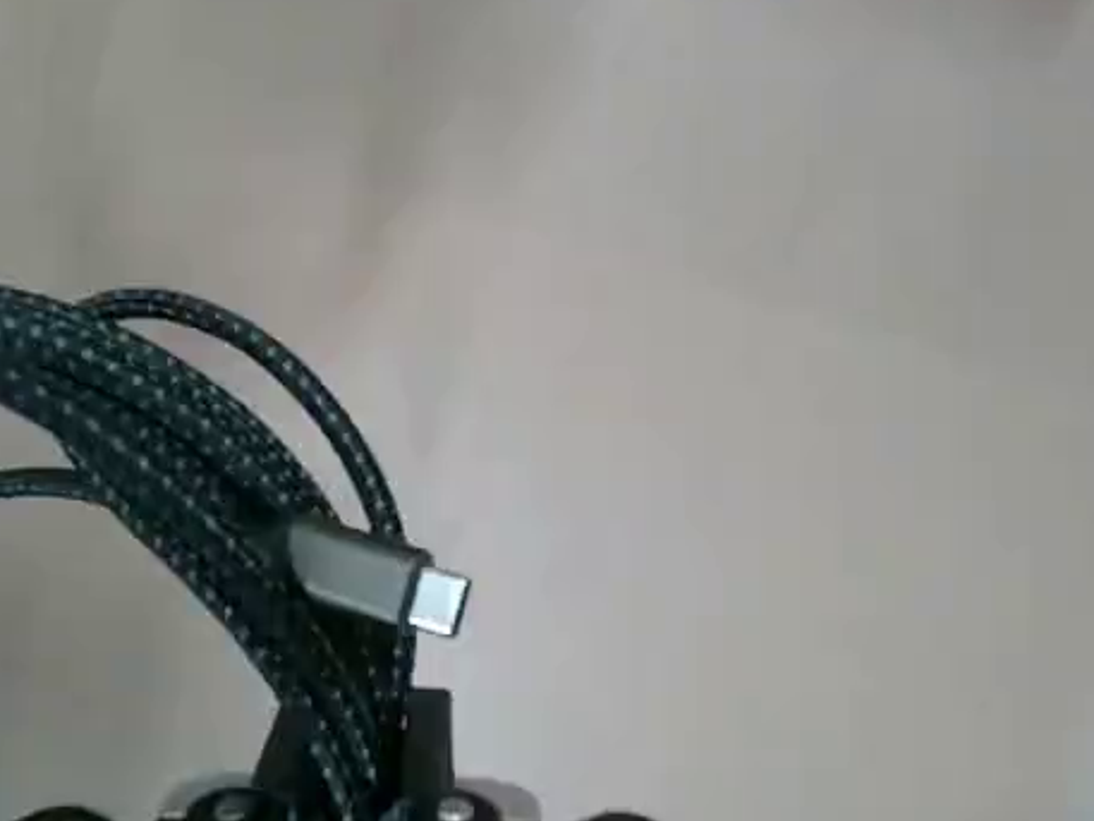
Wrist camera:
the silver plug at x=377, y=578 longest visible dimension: 2.5 cm.
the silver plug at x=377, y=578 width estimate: 1.0 cm.
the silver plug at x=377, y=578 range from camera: 12.2 cm.
